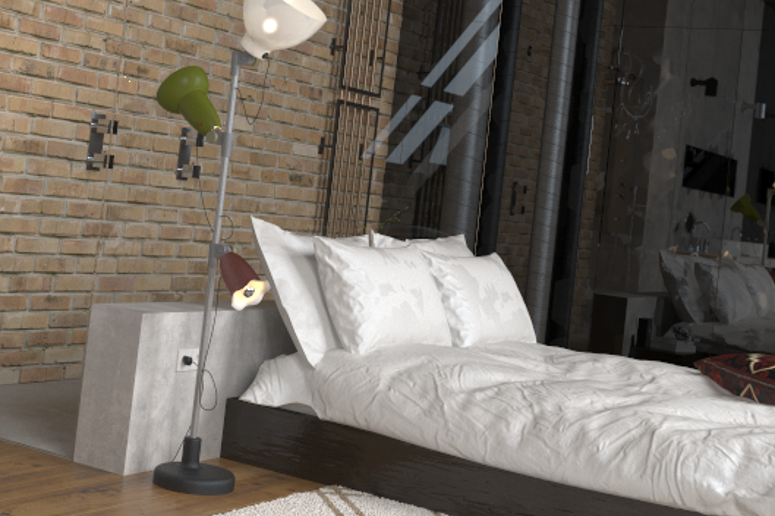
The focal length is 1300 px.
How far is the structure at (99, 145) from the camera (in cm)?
560.1
